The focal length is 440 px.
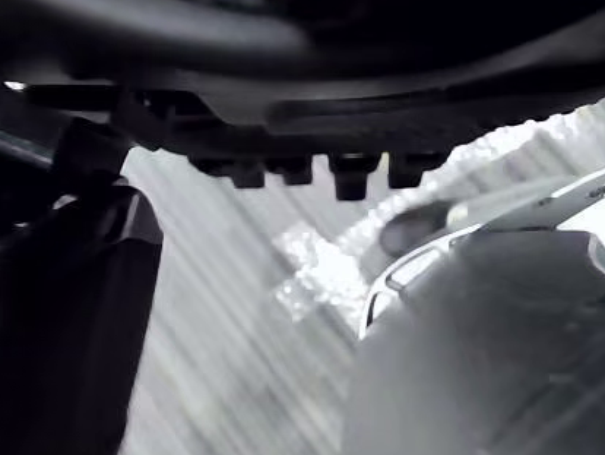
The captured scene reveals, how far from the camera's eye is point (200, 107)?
2.65 inches

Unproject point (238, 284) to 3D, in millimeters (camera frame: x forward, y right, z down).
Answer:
(625, -91, 82)

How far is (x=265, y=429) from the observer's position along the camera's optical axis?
2.048ft

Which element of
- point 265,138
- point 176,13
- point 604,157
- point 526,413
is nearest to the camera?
point 176,13

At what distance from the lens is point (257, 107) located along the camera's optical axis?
0.216 feet

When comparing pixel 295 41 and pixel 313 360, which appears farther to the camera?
pixel 313 360

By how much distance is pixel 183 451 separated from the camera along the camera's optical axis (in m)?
0.633

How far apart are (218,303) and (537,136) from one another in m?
0.489

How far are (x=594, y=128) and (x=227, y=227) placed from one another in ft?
1.676

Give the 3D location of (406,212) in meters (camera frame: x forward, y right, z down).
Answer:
(0.605, 0.141, -0.020)

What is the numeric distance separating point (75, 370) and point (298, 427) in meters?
0.610

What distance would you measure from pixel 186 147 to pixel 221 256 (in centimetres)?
56.1

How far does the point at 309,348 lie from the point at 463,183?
30.8 centimetres

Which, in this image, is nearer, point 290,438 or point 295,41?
point 295,41

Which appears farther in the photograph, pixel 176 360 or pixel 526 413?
pixel 176 360

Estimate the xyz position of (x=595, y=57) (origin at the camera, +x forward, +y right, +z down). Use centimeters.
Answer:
(6.2, 4.0, -2.3)

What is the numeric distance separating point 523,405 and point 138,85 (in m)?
0.146

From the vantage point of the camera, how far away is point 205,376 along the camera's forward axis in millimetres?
631

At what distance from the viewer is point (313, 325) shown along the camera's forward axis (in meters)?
0.617

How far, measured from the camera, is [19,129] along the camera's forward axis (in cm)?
5.8

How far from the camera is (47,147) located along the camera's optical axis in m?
0.059

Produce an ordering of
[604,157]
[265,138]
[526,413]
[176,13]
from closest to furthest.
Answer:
1. [176,13]
2. [265,138]
3. [526,413]
4. [604,157]

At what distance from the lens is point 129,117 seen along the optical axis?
6.4cm
